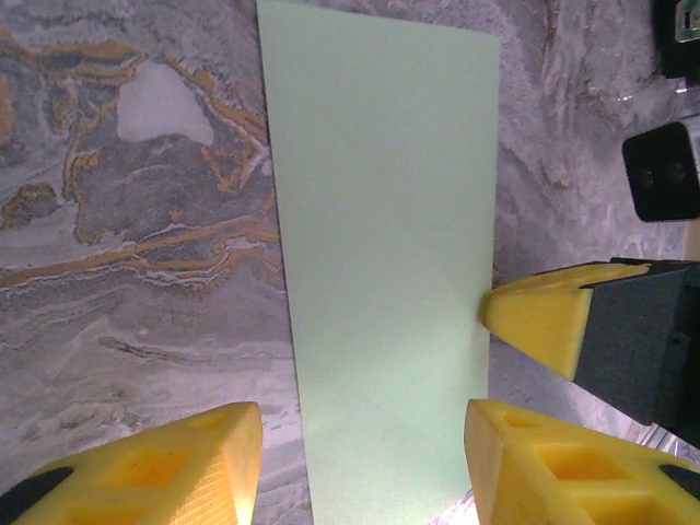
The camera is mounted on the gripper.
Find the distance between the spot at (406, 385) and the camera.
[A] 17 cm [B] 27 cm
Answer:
[A] 17 cm
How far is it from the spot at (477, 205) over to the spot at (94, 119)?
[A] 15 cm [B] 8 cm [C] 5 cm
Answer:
[A] 15 cm
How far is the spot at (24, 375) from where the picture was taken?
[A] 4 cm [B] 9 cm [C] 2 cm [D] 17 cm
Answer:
[B] 9 cm
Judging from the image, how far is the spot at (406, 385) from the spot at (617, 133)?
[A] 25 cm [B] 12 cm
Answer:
[A] 25 cm
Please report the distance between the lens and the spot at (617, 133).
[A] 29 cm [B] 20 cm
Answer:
[A] 29 cm
